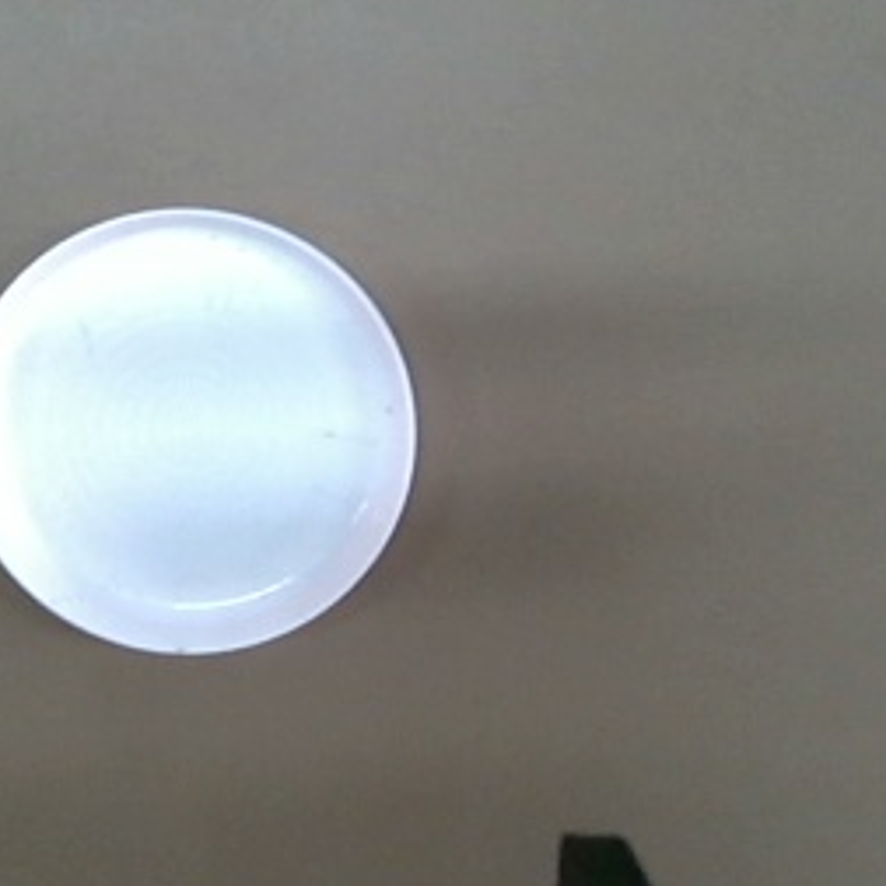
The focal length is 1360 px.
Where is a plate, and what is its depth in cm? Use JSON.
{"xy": [190, 428], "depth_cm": 56.2}
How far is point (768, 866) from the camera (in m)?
0.602
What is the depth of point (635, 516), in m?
0.571
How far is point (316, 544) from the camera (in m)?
0.569
